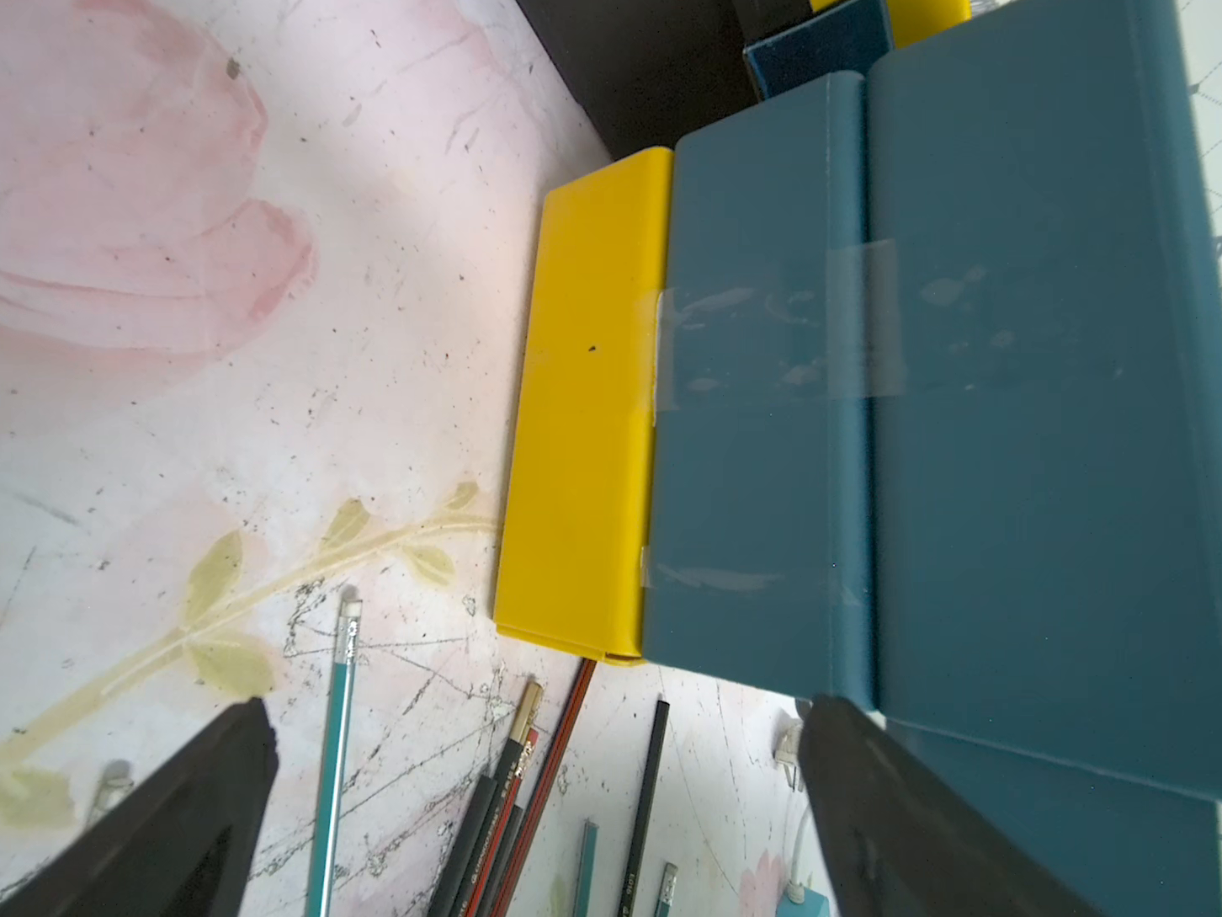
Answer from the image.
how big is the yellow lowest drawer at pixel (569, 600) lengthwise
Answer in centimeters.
20.2cm
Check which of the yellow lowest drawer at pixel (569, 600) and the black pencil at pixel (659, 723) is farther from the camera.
the black pencil
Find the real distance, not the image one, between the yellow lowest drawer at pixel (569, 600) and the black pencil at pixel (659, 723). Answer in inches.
7.5in
